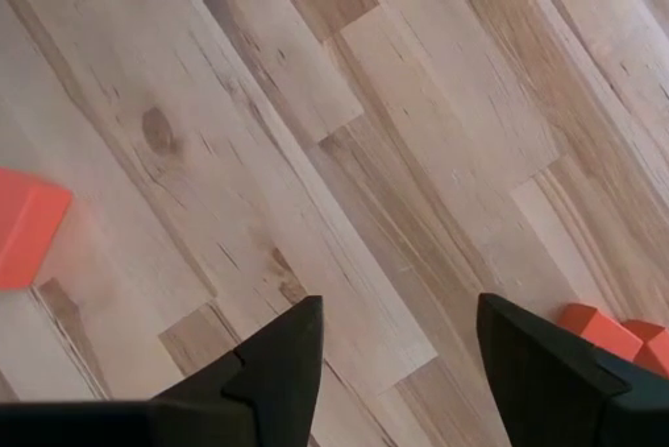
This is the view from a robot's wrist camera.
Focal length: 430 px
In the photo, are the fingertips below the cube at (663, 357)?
No.
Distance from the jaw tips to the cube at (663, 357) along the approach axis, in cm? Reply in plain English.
The fingertips would draw level with the cube at (663, 357) after a forward move of 9 centimetres.
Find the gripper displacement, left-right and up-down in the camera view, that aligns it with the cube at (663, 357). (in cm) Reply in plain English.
Relative to where the gripper currently aims, the cube at (663, 357) lies 15 centimetres right and 8 centimetres down.
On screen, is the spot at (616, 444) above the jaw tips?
No.
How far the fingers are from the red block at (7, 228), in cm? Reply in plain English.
The gap between the jaw tips and the red block at (7, 228) is about 23 centimetres.
